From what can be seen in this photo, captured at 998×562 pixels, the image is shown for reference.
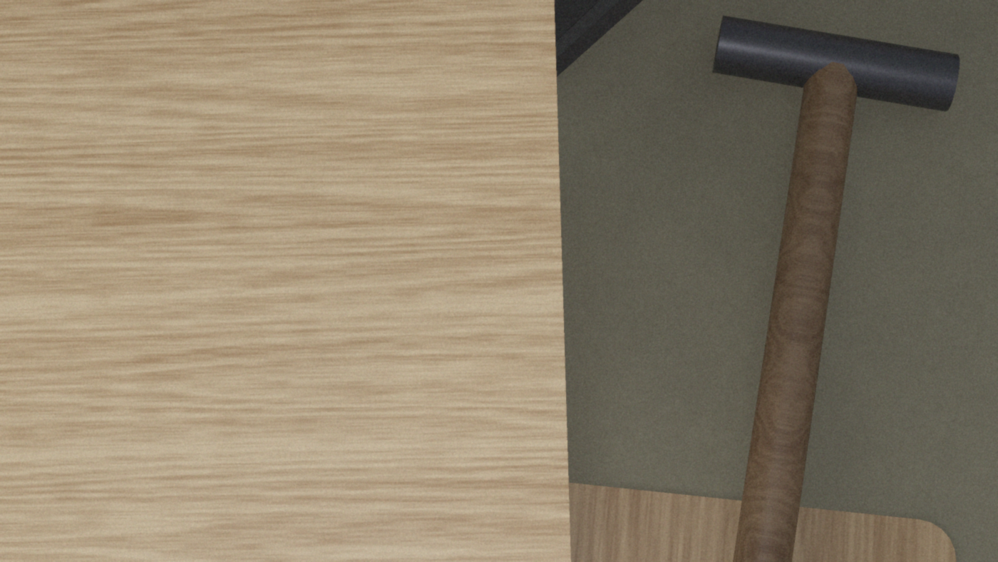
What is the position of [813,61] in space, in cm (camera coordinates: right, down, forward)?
(14.5, -10.1, 78.8)

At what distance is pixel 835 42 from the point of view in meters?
0.790

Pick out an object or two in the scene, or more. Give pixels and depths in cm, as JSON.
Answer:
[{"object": "hammer", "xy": [810, 237], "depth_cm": 76.3}]

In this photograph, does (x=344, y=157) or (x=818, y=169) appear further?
(x=818, y=169)

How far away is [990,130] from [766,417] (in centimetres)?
18.4

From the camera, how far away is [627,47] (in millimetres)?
820

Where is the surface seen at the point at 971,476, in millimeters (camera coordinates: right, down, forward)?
(210, 87, 759)

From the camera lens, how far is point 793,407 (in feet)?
2.434

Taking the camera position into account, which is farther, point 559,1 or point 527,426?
point 559,1

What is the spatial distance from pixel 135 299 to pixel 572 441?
0.357 metres

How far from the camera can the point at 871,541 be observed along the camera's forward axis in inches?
29.54

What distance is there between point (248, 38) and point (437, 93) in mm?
53

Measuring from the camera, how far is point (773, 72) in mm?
793

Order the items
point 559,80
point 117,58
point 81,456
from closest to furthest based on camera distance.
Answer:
point 81,456, point 117,58, point 559,80

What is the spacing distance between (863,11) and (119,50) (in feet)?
1.520

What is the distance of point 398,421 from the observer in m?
0.429

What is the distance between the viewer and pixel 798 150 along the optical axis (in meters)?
0.782

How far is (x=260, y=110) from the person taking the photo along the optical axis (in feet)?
1.486
